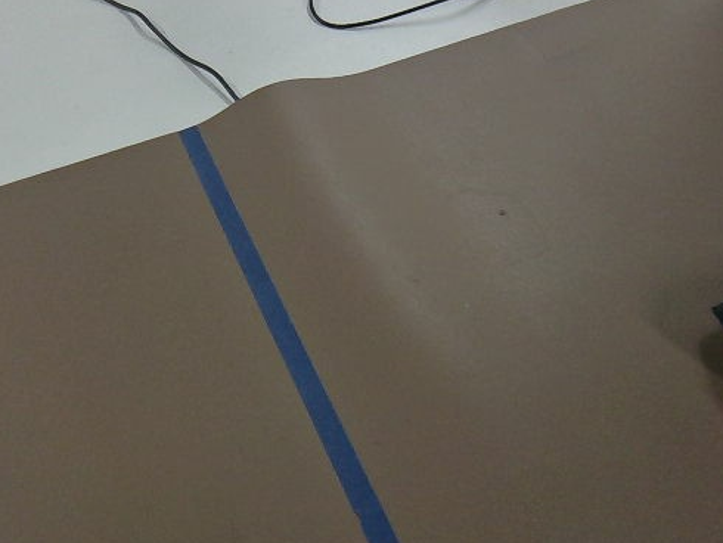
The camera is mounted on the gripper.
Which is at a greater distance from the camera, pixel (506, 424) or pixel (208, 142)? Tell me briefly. Pixel (208, 142) sits farther back.
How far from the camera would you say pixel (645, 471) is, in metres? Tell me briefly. It's roughly 0.269 m from the lens.
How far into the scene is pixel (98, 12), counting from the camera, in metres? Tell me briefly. 0.568 m, roughly.
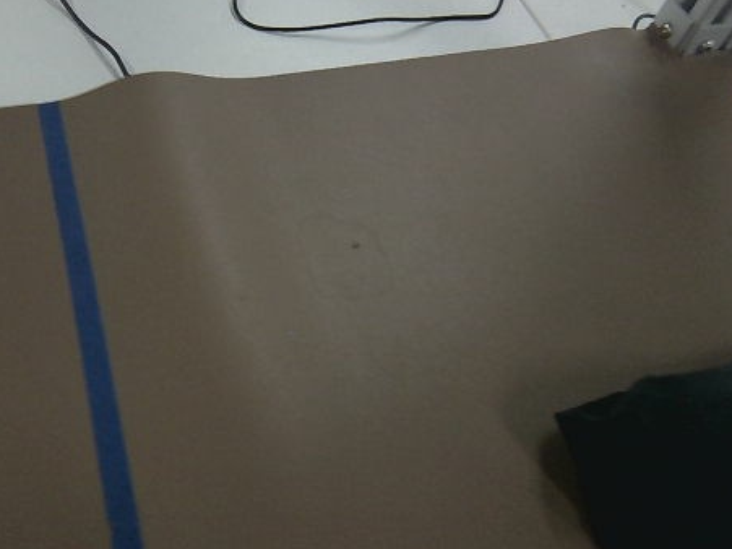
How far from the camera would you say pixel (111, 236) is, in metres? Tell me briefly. It's roughly 0.324 m from the lens.
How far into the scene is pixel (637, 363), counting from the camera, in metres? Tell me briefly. 0.345 m, roughly.
